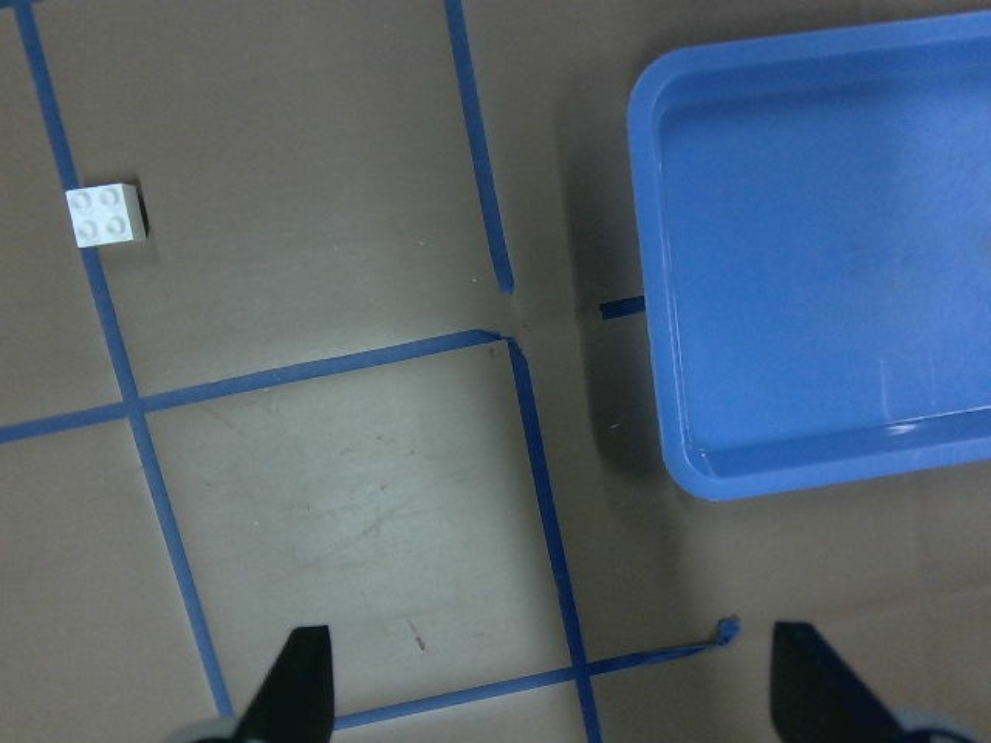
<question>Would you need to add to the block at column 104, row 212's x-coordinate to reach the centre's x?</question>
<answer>yes</answer>
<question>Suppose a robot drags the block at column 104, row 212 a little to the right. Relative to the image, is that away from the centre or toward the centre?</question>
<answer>toward the centre</answer>
